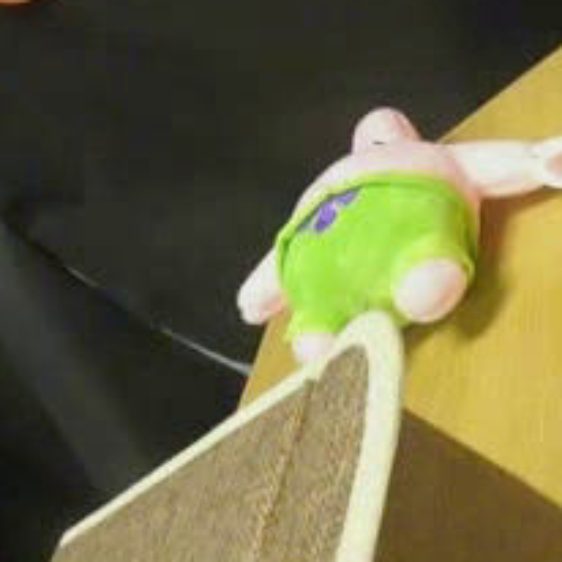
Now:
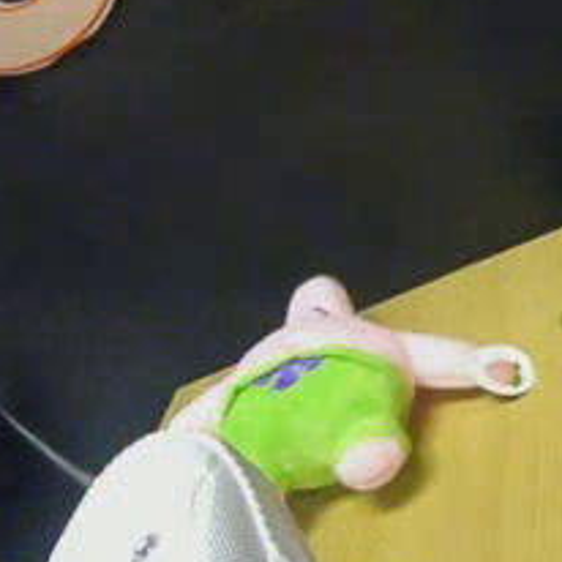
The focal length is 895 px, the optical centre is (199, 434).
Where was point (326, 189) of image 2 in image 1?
[385, 27]
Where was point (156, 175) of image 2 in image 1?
[207, 58]
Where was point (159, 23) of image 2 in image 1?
out of view
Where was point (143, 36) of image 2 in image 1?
out of view
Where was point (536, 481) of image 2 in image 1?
out of view
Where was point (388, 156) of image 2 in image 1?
out of view
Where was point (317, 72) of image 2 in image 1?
out of view
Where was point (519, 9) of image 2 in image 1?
out of view
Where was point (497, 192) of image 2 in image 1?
out of view
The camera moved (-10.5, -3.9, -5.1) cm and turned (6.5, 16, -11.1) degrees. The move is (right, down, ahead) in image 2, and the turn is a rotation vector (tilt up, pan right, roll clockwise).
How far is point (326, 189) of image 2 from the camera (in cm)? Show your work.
Same point in image 1: (385, 27)
Lens distortion: too large to triangulate
Depth ≈ 83.3 cm
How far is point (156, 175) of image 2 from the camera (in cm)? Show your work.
Same point in image 1: (207, 58)
Lens distortion: too large to triangulate
Depth ≈ 88.9 cm
